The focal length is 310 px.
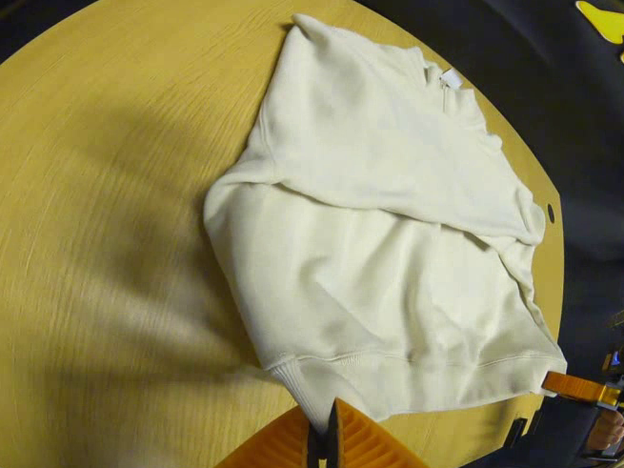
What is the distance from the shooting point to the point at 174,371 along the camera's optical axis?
0.492 feet

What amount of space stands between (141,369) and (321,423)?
0.112 meters

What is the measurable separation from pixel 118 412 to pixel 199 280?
0.108m

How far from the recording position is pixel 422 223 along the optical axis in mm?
272

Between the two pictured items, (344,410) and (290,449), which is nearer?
(290,449)

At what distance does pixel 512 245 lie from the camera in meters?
0.374

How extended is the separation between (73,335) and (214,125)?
0.576 feet

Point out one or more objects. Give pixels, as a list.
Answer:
- black cloth wall (617,179)
- bare pale wooden counter (54,246)

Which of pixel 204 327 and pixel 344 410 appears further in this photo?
pixel 204 327

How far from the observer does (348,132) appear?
239 mm

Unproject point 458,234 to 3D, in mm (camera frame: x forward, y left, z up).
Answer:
(308, -160, 4)

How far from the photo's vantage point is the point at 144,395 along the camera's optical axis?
0.446 feet

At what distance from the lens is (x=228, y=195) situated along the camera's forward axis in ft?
0.588

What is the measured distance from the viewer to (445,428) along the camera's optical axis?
275mm

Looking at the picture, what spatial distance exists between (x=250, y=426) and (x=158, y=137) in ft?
0.743

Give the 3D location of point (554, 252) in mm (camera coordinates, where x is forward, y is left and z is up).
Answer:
(569, -586, -21)

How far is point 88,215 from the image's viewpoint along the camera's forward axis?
0.469 ft

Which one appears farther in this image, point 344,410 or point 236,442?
point 236,442
